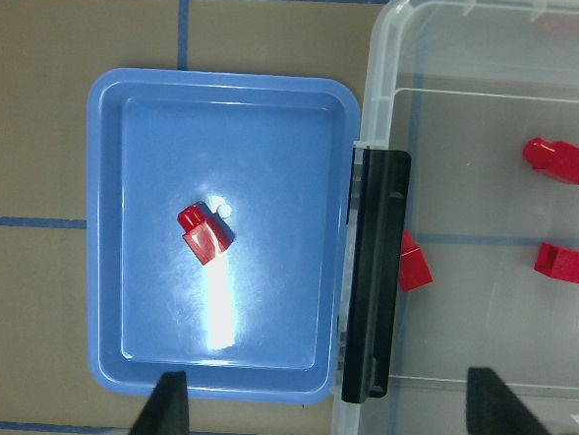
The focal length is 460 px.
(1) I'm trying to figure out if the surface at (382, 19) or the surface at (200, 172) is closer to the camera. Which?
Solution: surface at (382, 19)
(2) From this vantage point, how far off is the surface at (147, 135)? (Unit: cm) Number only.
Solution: 46.8
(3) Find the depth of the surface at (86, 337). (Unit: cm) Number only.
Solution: 50.1
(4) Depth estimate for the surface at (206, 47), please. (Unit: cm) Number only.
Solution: 45.8
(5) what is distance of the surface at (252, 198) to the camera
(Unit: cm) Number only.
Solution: 47.7
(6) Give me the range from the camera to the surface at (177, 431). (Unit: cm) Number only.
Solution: 13.3
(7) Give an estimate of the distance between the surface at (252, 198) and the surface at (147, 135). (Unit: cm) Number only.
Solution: 12.5
